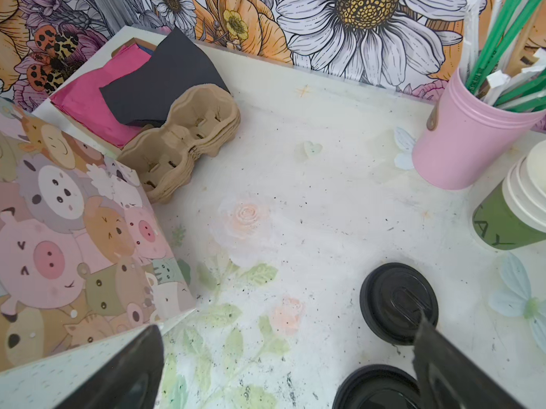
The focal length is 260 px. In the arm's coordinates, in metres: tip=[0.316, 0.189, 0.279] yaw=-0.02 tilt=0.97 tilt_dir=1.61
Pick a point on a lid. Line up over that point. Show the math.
Lid: pixel (376, 388)
Where the gripper would land: (301, 340)
Offset right in the image ≈ 0.062 m
Offset up in the image ≈ -0.033 m
Image right, in the arm's axes = (cos(yaw), sin(yaw)) = (cos(-0.02), sin(-0.02)) = (1.000, -0.020)
Image up, in the arm's axes = (-sin(yaw), cos(yaw)) = (0.020, 1.000)
Move = offset right * image right + offset up * image up = 0.062 * (1.000, -0.020) + (-0.033) * (0.020, 1.000) = (0.061, -0.034) m
Target = tip + move = (0.316, 0.189) + (0.061, -0.034) = (0.377, 0.155) m
Length of the move = sqrt(0.061^2 + (-0.034)^2) = 0.070 m
Lined up already (within 0.02 m)? 0.070 >= 0.02, so no
